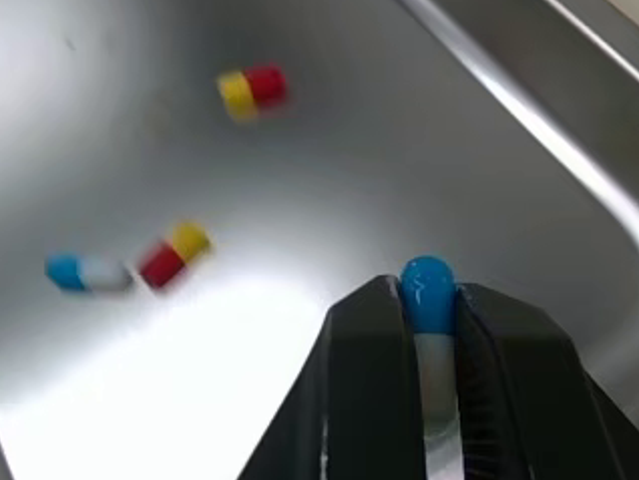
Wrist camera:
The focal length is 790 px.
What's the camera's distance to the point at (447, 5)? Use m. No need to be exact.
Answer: 0.23
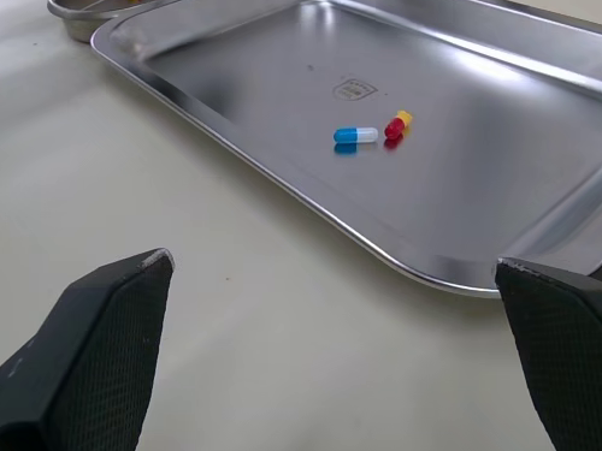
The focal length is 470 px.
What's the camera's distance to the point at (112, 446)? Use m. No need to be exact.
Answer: 0.07
